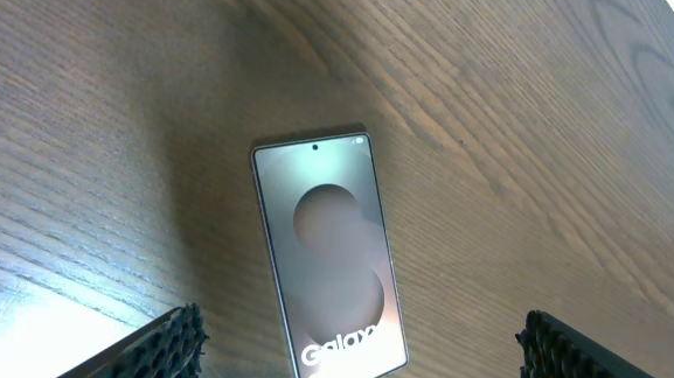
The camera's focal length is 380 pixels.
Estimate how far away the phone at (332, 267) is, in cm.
24.6
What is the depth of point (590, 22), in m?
0.390
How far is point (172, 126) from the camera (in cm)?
20.3
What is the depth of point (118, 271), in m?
0.190
